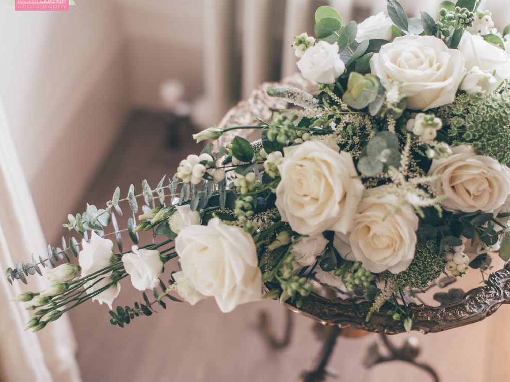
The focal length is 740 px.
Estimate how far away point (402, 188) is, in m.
0.595
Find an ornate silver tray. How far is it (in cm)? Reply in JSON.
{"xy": [422, 314], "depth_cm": 70.1}
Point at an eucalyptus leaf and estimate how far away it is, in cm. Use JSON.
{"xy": [396, 12], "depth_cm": 67.0}
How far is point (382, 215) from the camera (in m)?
0.598
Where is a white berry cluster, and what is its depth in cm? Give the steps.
Location: (198, 169)
Edges: (177, 168), (223, 170)
Apparent size = sqrt((223 - 177)^2 + (170 - 168)^2) = 46 px
Real size ≈ 4.0 cm
Distance from the camera = focal length * real size / apparent size = 740 * 4.0 / 46 = 64.3 cm
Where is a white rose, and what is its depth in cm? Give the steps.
Location: (318, 187)
Edges: (313, 140), (322, 231)
Apparent size = sqrt((322 - 313)^2 + (231 - 140)^2) = 91 px
Real size ≈ 7.4 cm
Distance from the camera = focal length * real size / apparent size = 740 * 7.4 / 91 = 60.2 cm
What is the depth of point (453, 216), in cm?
66.1
